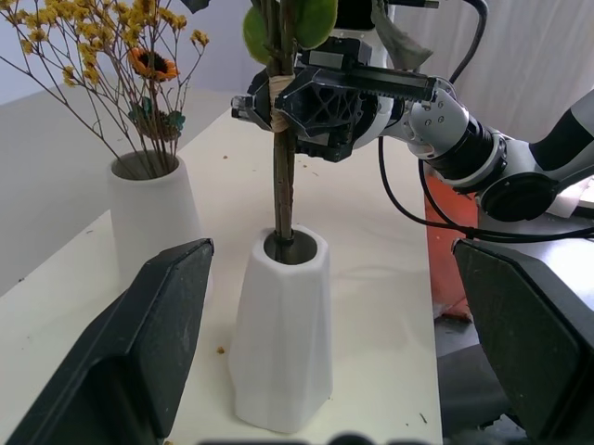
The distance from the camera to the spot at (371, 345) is 315 mm.
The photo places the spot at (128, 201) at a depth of 261 mm.
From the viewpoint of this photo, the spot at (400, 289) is 371 mm away.
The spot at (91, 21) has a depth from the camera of 225 mm.
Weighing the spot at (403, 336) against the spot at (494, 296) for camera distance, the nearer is the spot at (494, 296).
